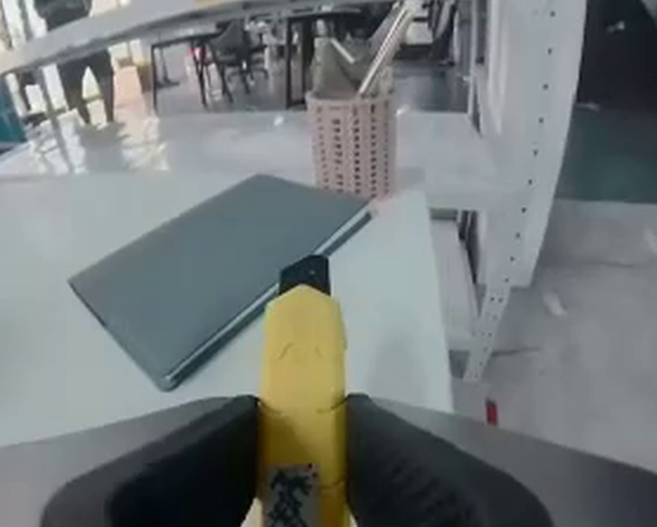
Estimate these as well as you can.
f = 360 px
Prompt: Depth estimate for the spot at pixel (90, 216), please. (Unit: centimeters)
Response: 38.0 centimeters

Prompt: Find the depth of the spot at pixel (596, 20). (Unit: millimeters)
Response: 2278 millimeters

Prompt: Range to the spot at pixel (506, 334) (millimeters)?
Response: 1218 millimeters

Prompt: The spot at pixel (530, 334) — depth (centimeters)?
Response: 120.7 centimeters

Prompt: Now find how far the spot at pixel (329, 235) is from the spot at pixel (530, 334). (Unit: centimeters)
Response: 120.6 centimeters

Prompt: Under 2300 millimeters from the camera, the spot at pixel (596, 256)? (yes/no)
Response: Yes

